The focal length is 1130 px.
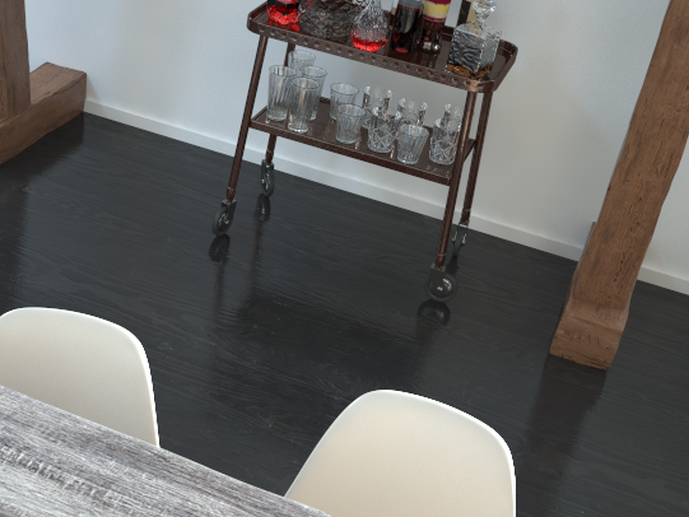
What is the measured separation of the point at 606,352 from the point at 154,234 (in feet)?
4.67

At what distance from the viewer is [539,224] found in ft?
12.9

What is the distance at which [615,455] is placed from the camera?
3.05 metres

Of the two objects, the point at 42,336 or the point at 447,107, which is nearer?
the point at 42,336

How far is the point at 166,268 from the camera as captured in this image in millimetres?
3440

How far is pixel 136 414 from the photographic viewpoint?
5.83ft

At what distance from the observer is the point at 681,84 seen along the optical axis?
293 cm

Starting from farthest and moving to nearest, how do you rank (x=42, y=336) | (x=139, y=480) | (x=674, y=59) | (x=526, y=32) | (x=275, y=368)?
(x=526, y=32) → (x=275, y=368) → (x=674, y=59) → (x=42, y=336) → (x=139, y=480)

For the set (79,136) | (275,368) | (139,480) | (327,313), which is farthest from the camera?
(79,136)

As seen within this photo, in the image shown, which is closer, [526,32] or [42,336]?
[42,336]

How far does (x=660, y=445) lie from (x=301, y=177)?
1.62m

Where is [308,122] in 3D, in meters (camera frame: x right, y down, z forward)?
(-0.11, -0.42, 3.47)

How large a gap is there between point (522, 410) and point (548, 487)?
301mm

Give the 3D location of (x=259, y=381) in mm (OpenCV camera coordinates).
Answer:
(-231, 332, 3039)

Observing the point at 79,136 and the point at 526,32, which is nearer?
the point at 526,32

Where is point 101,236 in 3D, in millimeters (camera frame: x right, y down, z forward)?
(-772, -71, 3533)

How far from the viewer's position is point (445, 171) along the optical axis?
11.2 feet

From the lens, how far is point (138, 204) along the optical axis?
3746mm

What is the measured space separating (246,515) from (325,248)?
2.24m

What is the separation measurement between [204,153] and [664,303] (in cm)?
168

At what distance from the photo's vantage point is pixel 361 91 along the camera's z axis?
3.90m

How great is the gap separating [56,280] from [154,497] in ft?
6.21

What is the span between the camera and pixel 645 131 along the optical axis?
3043 mm
